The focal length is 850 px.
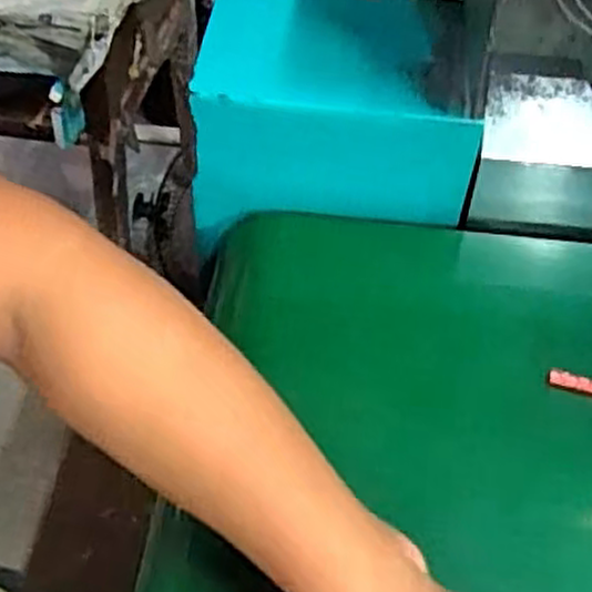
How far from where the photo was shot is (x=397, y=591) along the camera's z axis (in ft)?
1.049

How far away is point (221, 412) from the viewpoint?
0.331 meters

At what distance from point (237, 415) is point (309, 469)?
34mm

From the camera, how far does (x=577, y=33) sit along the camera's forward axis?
522 millimetres

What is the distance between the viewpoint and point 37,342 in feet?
1.105

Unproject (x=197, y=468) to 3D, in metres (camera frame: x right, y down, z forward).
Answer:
(-0.038, 0.064, 0.336)

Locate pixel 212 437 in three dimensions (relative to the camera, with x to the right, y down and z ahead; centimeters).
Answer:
(-3.2, 5.2, 32.9)

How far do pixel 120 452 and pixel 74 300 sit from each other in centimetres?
6.8

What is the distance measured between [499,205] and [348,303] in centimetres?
11.2

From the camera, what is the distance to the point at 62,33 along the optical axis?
0.876m

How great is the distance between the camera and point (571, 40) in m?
0.527

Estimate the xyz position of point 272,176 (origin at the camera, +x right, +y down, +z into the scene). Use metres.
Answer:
(-0.015, -0.075, 0.521)

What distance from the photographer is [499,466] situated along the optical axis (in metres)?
0.479

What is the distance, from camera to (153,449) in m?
0.342

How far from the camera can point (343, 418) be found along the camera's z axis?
52.1 centimetres
